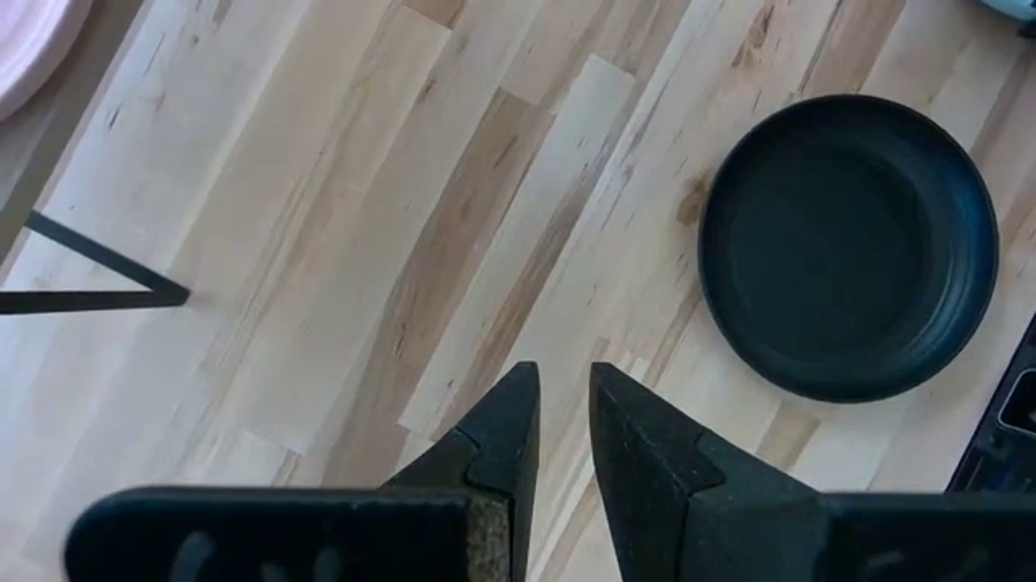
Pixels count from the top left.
[request] Find the true width of the black plate located at (847, 243).
[reply] 0.20 m.
[request] Straight-line distance, the black plate located at (847, 243) to the shelf legs located at (136, 272)?
[reply] 0.47 m.
